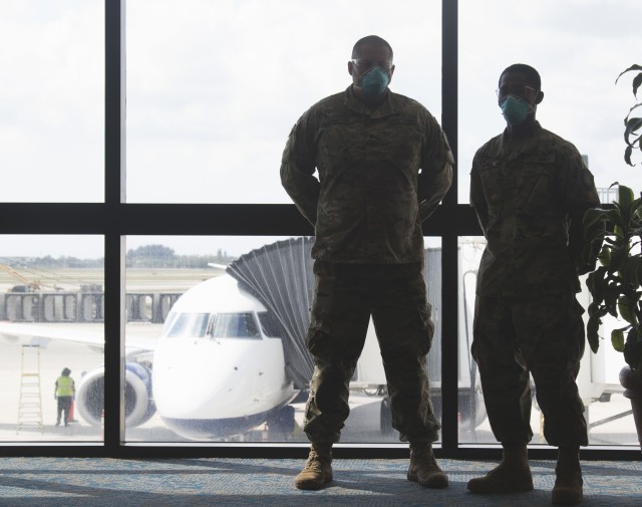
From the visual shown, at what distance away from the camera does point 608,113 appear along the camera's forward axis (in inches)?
232

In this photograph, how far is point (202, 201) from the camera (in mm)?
5968

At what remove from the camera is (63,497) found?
4609mm

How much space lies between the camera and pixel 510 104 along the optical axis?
183 inches

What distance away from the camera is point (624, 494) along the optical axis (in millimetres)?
4621

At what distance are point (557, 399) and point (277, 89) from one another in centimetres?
201

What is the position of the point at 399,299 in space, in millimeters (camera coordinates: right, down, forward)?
(247, 145, 4973)

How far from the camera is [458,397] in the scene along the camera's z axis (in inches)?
231

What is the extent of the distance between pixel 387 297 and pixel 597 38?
5.12 ft

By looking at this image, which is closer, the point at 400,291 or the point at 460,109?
the point at 400,291

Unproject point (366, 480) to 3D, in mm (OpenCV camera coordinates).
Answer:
(145, 720, 5033)

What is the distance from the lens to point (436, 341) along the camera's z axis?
5862 mm

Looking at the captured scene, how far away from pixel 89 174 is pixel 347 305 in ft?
4.79

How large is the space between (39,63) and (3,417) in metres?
1.35

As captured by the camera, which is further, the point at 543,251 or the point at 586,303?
the point at 586,303

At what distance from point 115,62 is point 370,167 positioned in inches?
54.0

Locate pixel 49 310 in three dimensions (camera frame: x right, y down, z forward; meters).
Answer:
(-1.02, 0.21, 5.95)

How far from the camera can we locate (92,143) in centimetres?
600

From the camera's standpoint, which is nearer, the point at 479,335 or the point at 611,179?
the point at 479,335

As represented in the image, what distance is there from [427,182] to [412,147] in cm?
19

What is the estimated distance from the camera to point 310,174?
518 centimetres
